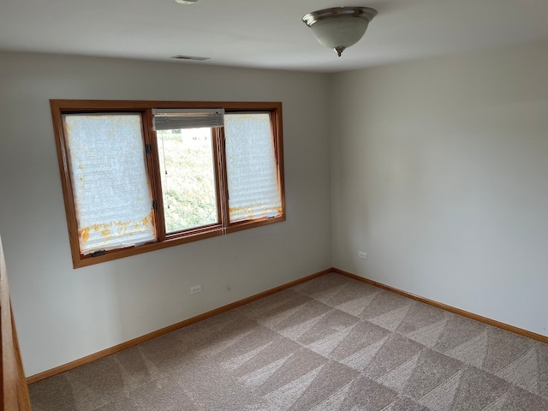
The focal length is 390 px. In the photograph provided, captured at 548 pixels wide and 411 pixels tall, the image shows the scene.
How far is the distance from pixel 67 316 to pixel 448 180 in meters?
3.53

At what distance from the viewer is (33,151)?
9.21 feet

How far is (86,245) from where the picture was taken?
3.16 meters

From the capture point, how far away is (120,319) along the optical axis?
3.35 meters

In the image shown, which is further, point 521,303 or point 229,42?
point 521,303

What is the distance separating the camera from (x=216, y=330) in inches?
143

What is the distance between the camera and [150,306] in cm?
350

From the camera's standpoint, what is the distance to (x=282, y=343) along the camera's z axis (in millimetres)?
3377

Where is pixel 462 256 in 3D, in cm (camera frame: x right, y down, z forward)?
(179, 48, 365)

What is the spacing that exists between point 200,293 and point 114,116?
71.7 inches

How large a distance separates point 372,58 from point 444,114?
0.86 m

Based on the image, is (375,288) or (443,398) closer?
(443,398)

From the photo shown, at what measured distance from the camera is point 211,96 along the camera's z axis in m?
3.65

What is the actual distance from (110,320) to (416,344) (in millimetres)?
2608

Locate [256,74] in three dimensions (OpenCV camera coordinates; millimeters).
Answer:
(-178, -1336, 3918)

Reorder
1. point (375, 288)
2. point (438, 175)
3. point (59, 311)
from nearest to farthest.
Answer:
point (59, 311) < point (438, 175) < point (375, 288)

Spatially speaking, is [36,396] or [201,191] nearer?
[36,396]

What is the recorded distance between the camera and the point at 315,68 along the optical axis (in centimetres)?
400

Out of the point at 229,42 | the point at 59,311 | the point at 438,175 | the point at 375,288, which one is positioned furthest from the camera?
the point at 375,288

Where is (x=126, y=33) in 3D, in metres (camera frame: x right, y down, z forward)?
(-0.85, -0.98, 2.21)

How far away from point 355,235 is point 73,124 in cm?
319

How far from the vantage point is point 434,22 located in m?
2.21

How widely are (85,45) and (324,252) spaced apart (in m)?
3.44
